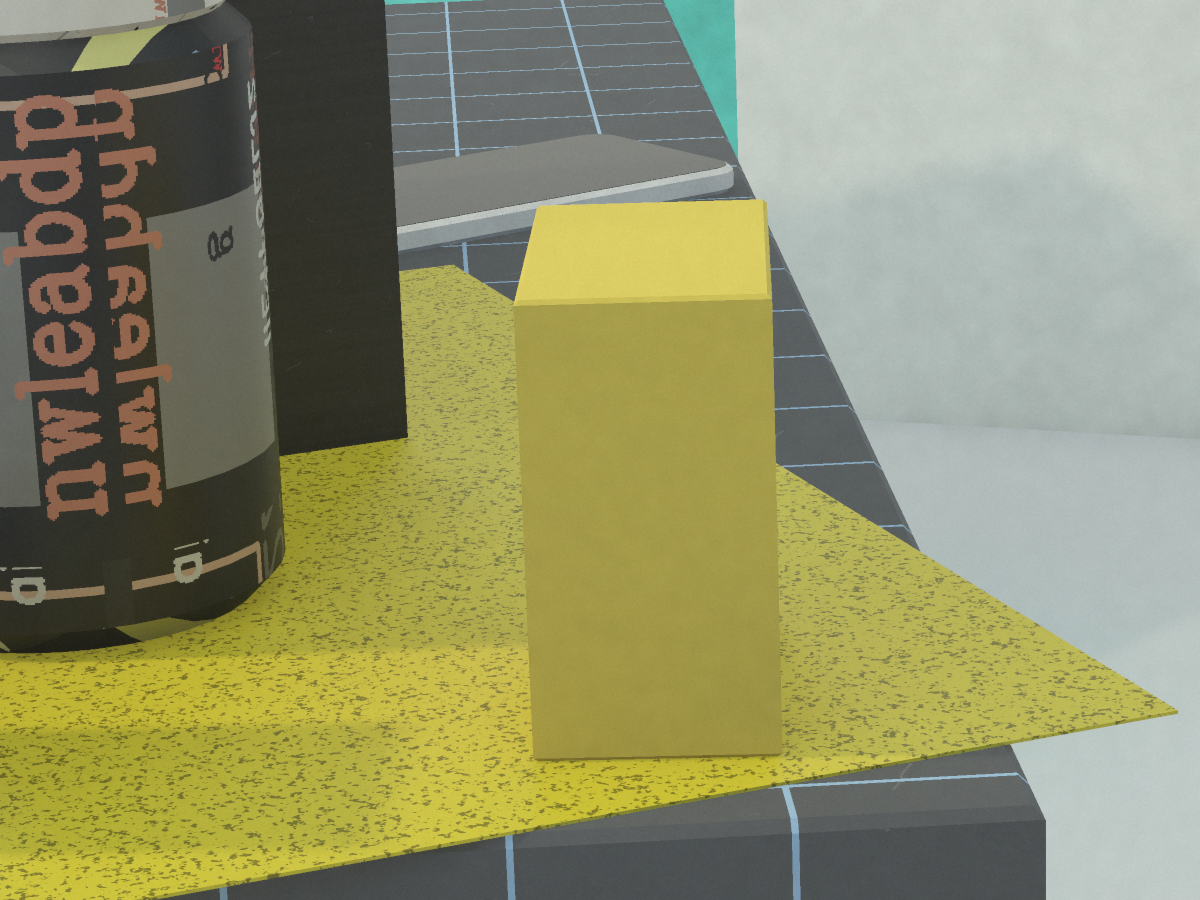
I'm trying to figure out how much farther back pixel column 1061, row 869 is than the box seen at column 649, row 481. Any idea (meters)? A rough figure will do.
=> Around 2.2 m
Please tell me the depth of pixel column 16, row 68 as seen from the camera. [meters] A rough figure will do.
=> Around 0.6 m
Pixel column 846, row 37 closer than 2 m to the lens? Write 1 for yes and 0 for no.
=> 0
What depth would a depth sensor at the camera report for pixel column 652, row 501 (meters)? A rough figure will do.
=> Around 0.6 m
